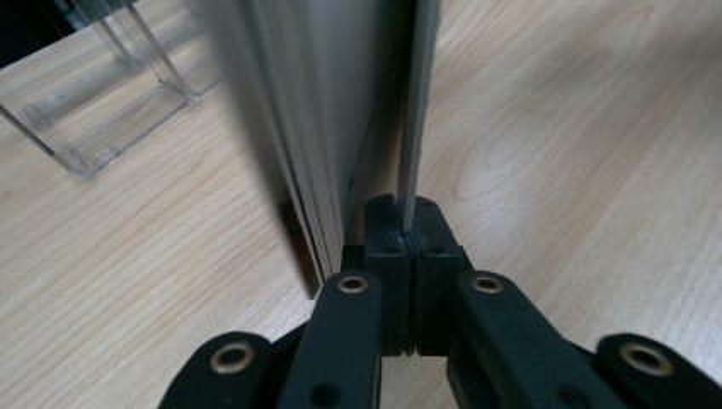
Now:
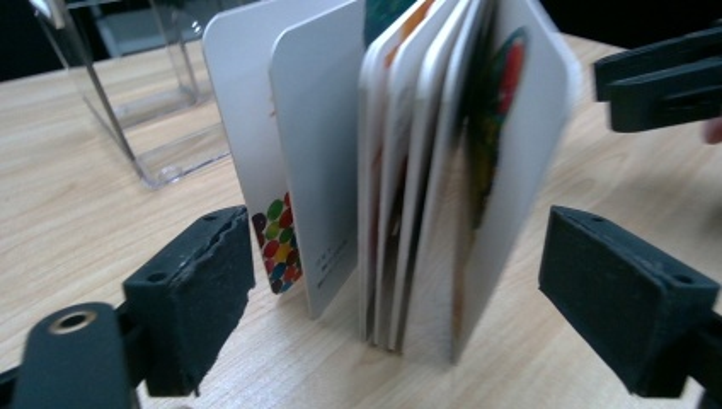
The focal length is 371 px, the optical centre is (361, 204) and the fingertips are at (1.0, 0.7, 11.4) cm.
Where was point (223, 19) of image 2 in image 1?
out of view
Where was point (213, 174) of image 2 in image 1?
[154, 146]
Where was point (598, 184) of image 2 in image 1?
[616, 54]
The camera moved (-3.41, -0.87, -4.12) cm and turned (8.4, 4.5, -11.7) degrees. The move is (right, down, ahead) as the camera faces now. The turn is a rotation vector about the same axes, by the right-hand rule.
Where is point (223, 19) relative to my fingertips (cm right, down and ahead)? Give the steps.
Same point in image 1: out of view, so can't triangulate
Depth ≈ 12.2 cm
Right of the camera = (x − centre x) × depth / focal length = (223 − 361) × 12.2 / 371 = -4.5 cm
Down from the camera = (y − centre y) × depth / focal length = (19 − 204) × 12.2 / 371 = -6.1 cm
Offset = (right, down, depth) − fingertips = (-4.5, -6.1, 12.2) − (1.0, 0.7, 11.4) = (-5.5, -6.8, 0.8) cm
Would closing now pinch that exact spot? no
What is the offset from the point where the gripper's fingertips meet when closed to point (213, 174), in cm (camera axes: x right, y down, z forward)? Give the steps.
Same point in image 1: (154, 146)
Lens distortion: small
With the camera's turn undone = (154, 146) rotated by (-8.4, -4.5, 11.7) degrees = (130, 154)
Shift in x = 130 − 213 = -83 px
Pixels from centre = 130 − 361 = -231 px
Depth = (focal length × move right − pixels from centre × move ahead) / shift = (371 × (-3.41) − (-231) × (-4.12)) / (-83) = (-1265.11 − 951.72) / (-83) = -2216.83 / (-83) = 26.7 cm
Right of the camera = (x − centre x) × depth / focal length = (213 − 361) × 26.7 / 371 = -10.7 cm
Down from the camera = (y − centre y) × depth / focal length = (174 − 204) × 26.7 / 371 = -2.2 cm
Offset = (right, down, depth) − fingertips = (-10.7, -2.2, 26.7) − (1.0, 0.7, 11.4) = (-11.7, -2.9, 15.3) cm
Would closing now pinch that exact spot? no
